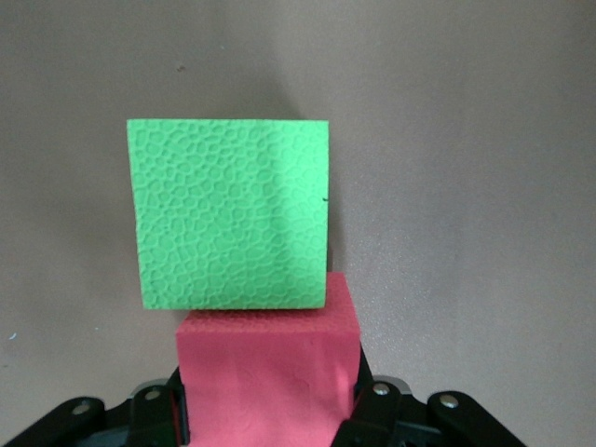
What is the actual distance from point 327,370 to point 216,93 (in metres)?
0.12

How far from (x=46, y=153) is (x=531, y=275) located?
0.25 metres

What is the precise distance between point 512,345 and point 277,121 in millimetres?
182

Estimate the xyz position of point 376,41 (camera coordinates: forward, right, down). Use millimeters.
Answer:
(161, 34, -83)

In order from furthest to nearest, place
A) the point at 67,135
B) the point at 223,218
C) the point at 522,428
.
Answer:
1. the point at 522,428
2. the point at 67,135
3. the point at 223,218

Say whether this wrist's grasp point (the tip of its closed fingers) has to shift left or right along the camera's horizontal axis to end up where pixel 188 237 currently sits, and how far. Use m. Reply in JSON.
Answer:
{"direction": "left", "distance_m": 0.025}

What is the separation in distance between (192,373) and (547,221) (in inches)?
7.18

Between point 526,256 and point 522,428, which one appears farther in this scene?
point 522,428

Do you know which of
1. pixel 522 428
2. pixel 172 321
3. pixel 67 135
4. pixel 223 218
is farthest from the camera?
pixel 522 428

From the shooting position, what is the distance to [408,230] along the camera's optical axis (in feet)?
0.59

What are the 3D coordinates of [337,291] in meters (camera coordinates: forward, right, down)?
(0.147, 0.015, 0.027)

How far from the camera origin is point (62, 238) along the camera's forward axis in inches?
6.78

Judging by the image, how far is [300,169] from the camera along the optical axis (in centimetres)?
11.1

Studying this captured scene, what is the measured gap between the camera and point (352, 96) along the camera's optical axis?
16.6cm

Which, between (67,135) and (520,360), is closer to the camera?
(67,135)

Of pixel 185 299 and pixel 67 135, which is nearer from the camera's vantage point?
pixel 185 299

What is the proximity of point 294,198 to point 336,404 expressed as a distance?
0.233ft

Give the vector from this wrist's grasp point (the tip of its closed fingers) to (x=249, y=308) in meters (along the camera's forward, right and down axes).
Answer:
(-0.035, -0.007, -0.030)

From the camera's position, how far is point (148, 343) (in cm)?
18.6

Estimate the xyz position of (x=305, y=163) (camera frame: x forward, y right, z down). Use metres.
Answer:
(0.111, 0.002, -0.019)

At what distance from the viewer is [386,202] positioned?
17.7 centimetres

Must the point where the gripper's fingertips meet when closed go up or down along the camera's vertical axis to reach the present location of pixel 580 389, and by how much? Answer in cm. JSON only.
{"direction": "down", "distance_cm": 3.6}

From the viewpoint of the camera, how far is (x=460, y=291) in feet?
0.62

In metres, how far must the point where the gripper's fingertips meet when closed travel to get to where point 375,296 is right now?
0.06

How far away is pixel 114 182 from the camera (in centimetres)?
16.8

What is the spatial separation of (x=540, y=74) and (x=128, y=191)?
20.2cm

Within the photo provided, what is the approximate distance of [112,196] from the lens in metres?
0.17
